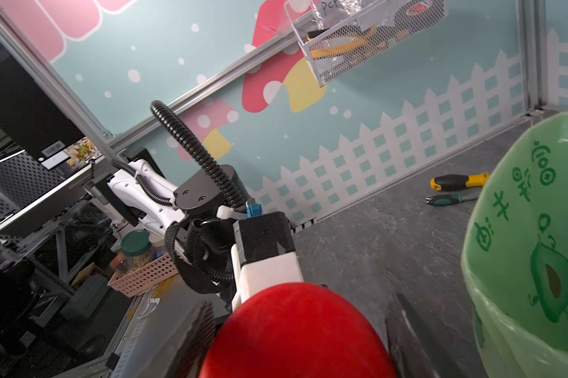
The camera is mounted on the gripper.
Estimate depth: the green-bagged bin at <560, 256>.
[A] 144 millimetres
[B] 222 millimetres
B

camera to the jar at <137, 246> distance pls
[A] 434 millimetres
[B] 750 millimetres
B

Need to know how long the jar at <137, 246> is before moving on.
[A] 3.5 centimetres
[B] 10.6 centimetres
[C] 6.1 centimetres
B

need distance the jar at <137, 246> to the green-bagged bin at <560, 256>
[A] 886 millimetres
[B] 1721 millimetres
A

